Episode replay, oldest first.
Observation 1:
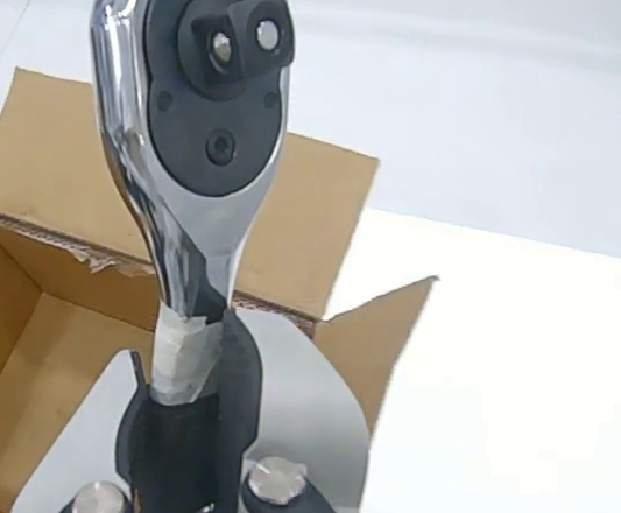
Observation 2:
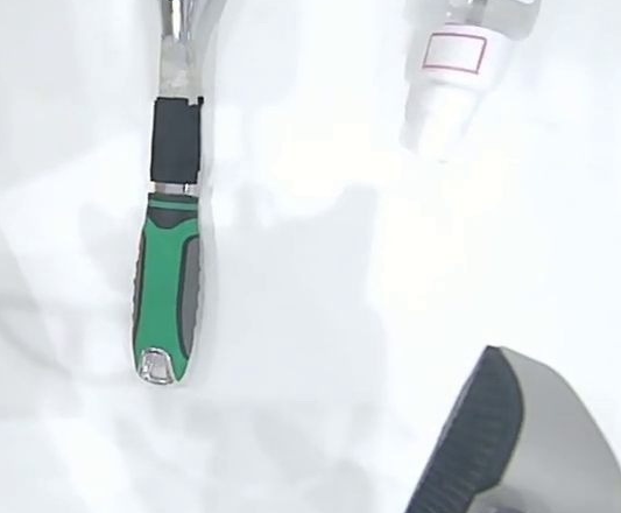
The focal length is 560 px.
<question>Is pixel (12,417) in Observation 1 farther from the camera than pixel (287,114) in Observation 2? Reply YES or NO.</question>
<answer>YES.</answer>
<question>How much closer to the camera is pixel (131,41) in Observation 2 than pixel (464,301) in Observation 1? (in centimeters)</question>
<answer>32.8 cm.</answer>
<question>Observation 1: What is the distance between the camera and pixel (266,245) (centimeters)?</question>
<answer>40.4 cm.</answer>
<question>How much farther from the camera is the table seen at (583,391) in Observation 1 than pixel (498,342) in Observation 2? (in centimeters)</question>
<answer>27.2 cm.</answer>
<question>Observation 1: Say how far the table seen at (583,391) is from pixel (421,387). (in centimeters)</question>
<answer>14.3 cm.</answer>
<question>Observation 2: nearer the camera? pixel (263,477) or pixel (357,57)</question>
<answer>Pixel (357,57).</answer>
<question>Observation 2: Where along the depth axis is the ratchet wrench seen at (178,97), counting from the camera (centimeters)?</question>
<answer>22.4 cm.</answer>
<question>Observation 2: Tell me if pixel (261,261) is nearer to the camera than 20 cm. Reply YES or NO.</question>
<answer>NO.</answer>
